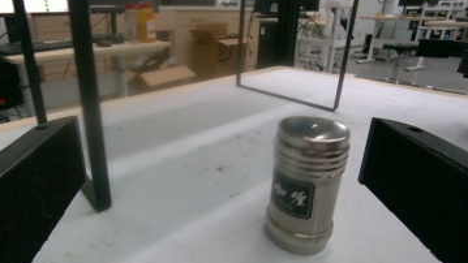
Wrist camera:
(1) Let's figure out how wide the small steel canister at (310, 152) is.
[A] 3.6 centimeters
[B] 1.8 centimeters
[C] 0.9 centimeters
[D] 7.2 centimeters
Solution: A
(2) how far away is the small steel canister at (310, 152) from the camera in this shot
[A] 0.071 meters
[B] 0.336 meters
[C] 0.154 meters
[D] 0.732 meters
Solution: C
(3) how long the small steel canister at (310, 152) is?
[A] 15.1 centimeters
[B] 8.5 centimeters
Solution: B
